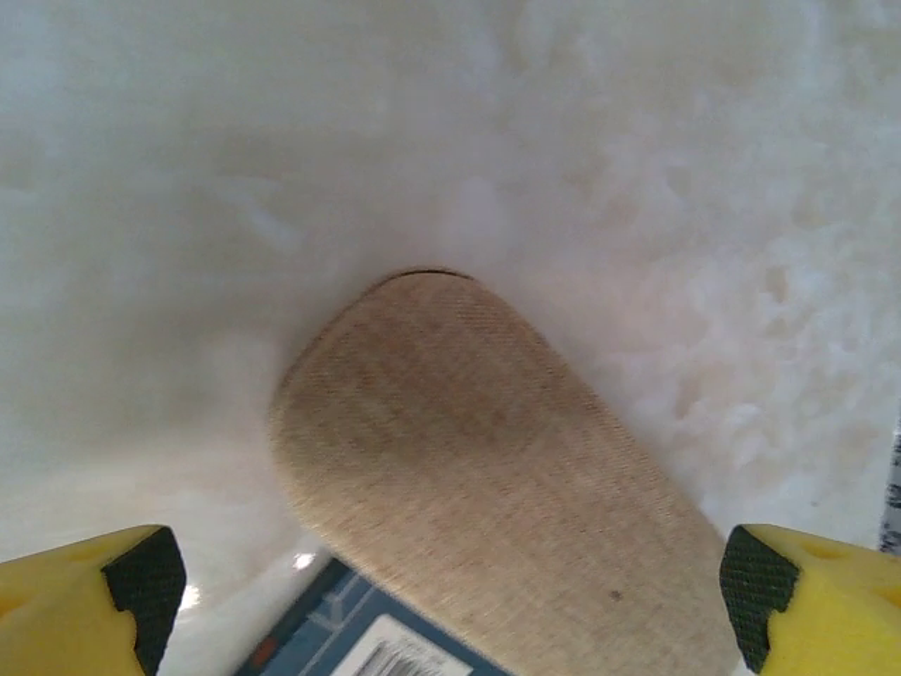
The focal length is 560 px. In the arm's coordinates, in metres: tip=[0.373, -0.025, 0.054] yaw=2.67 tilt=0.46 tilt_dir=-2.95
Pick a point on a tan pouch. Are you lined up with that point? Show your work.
Tan pouch: pixel (479, 465)
Going straight down, the gripper lands at: (391, 467)
Gap right in the picture: about 0.021 m
Gap up in the picture: about -0.003 m
Picture right, in the arm's axes = (cos(yaw), sin(yaw)) = (cos(2.67), sin(2.67)) = (-0.891, 0.454)
Picture up, in the arm's axes = (-sin(yaw), cos(yaw)) = (-0.454, -0.891)
Move = gap right * picture right + gap up * picture up = 0.021 * (-0.891, 0.454) + (-0.003) * (-0.454, -0.891) = (-0.017, 0.012) m
New position = tip + move = (0.373, -0.025) + (-0.017, 0.012) = (0.356, -0.013) m
Length of the move = sqrt((-0.017)^2 + 0.012^2) = 0.021 m
Lined up (within 0.02 m)? 0.021 >= 0.02, so no
